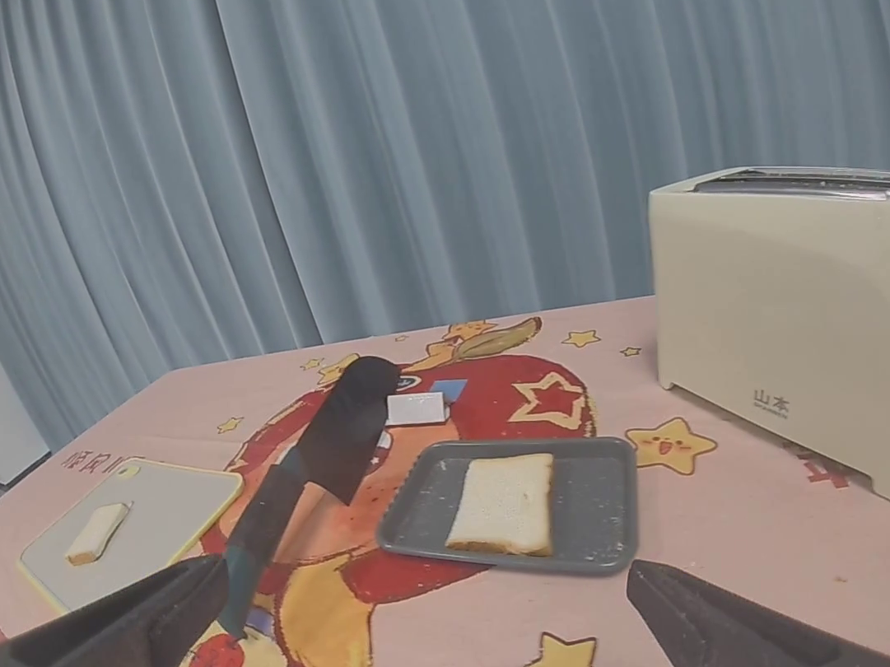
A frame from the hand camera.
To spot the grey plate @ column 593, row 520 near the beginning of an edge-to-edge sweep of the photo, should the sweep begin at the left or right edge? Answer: Right.
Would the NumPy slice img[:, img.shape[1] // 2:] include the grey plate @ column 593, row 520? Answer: Yes.
